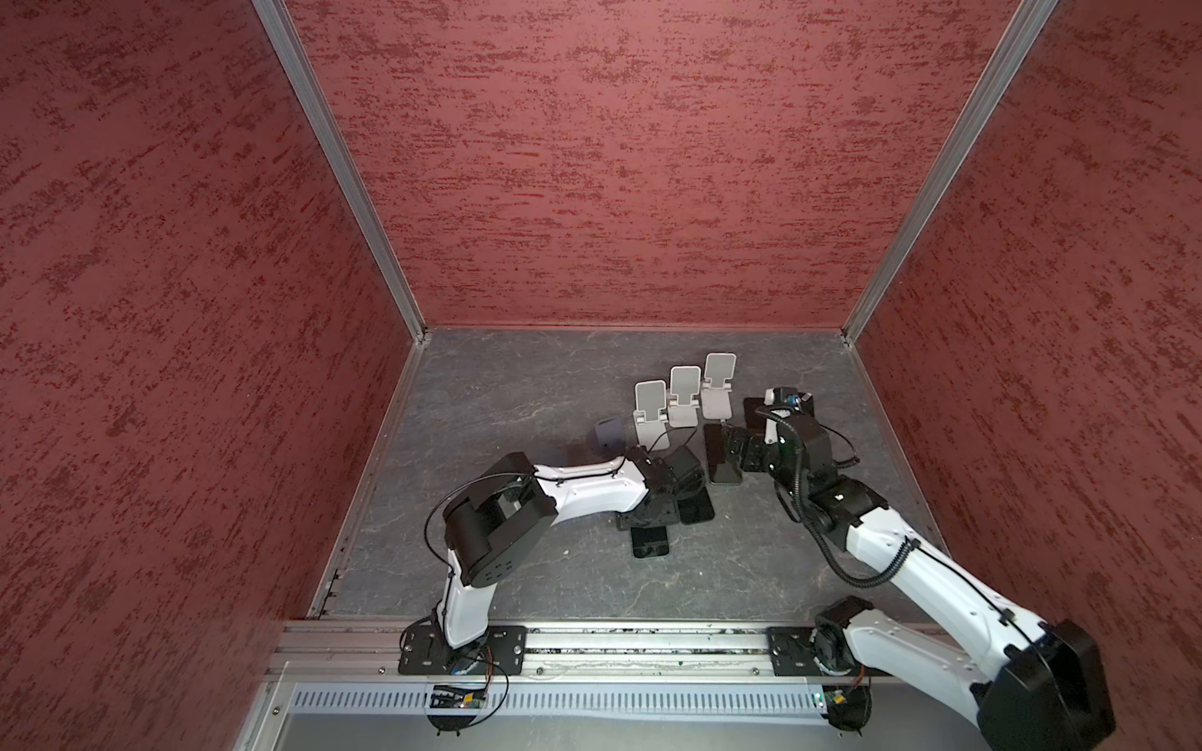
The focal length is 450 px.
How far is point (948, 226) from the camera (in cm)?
92.4
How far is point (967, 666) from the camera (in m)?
0.50
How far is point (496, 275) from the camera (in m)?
1.13
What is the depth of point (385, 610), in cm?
79.7
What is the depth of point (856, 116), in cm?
84.1
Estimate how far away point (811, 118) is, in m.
0.84
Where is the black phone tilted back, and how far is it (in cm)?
(705, 509), 90.4 cm
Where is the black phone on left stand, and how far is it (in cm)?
(712, 456), 98.0 cm
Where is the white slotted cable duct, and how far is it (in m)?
(751, 699), 0.718 m
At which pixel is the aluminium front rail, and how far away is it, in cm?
(324, 649), 76.6 cm
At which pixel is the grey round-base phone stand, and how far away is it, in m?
(608, 433), 0.955 m
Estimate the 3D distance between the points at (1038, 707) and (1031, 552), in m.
0.48
